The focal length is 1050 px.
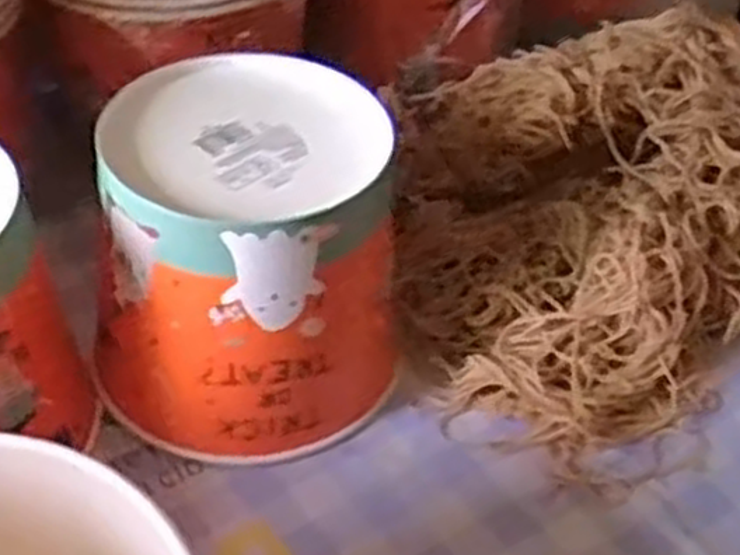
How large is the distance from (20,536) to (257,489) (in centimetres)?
14.8

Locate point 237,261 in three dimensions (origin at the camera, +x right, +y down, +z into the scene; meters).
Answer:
(-0.055, -0.007, 0.437)

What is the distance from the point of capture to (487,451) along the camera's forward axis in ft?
1.707

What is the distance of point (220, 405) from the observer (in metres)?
0.485

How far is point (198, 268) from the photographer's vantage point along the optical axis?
442 millimetres

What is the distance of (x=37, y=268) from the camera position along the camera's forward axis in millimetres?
455

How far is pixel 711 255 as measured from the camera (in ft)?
1.854

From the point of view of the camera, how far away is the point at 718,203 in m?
0.587

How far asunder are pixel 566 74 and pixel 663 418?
0.726 feet

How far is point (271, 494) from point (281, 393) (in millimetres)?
48

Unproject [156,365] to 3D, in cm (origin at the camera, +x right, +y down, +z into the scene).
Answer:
(-9.9, 4.1, 48.7)

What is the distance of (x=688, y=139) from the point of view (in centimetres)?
62.8

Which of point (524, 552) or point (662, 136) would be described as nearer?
point (524, 552)

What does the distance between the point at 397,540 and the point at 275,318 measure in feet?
0.372

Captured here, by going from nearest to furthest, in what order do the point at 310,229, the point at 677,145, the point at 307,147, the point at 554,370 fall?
the point at 310,229, the point at 307,147, the point at 554,370, the point at 677,145

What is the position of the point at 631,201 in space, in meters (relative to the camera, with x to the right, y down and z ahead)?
(0.142, -0.041, 0.571)

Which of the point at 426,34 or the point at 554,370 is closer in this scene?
the point at 554,370

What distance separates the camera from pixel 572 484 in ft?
1.616

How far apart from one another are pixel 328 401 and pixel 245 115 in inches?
5.51

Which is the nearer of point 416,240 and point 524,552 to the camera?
point 524,552

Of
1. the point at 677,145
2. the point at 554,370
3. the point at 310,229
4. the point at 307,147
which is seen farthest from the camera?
the point at 677,145

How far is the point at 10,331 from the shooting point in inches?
17.16

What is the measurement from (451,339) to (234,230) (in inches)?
6.61
